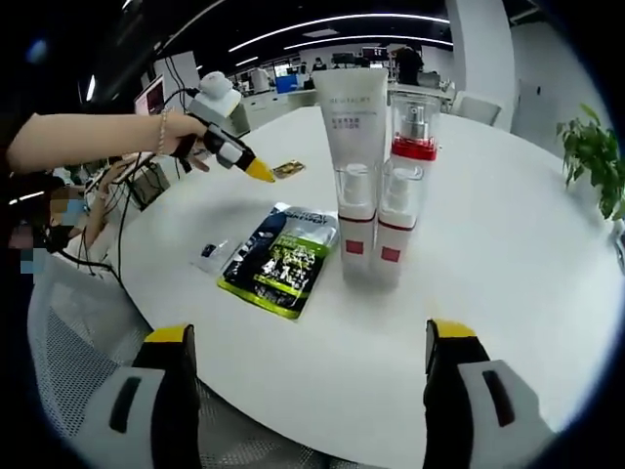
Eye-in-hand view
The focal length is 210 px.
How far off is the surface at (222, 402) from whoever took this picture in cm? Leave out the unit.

13.0

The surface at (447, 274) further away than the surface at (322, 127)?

Nope

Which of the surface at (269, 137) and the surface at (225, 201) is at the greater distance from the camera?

surface at (269, 137)

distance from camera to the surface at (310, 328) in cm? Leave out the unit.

17.8

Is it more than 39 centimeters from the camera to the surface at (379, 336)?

Nope

